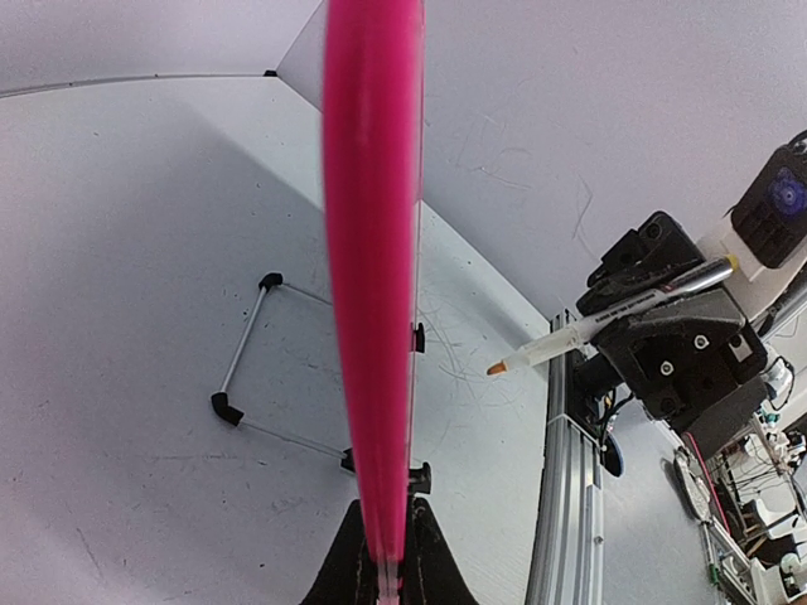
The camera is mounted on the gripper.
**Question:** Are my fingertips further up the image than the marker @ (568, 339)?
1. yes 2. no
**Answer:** 2

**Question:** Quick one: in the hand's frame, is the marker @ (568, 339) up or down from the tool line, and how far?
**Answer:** 1.0 centimeters up

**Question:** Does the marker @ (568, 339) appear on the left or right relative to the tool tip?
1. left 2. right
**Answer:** 2

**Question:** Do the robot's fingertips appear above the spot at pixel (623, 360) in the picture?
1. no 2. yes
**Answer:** 1

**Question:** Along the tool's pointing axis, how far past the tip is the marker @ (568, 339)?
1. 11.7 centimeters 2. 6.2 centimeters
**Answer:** 2

